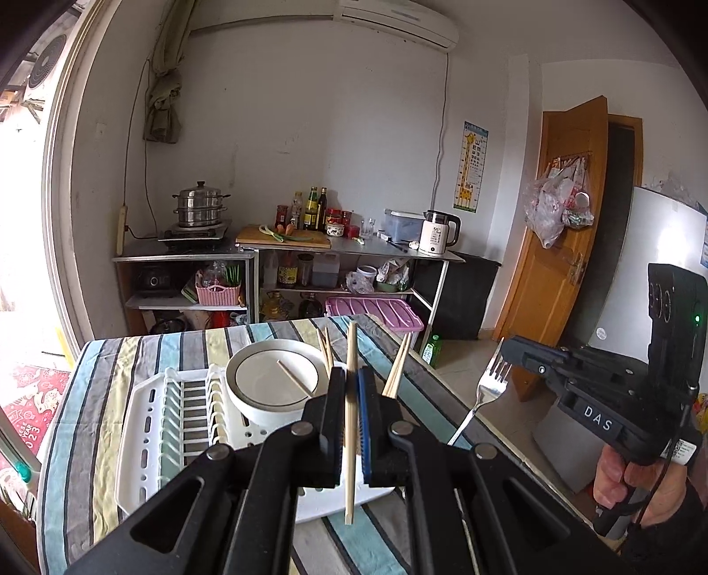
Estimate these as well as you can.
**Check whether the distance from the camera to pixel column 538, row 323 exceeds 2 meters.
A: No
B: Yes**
A

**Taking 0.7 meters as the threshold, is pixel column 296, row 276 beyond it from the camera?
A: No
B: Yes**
B

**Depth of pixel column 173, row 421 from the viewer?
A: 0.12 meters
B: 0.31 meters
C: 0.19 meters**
B

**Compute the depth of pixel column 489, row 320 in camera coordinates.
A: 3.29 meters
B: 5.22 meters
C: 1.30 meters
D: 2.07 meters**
D

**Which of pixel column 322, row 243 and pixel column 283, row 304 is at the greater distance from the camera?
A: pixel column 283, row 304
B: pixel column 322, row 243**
A

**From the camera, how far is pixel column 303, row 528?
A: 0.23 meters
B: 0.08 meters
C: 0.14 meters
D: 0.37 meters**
A

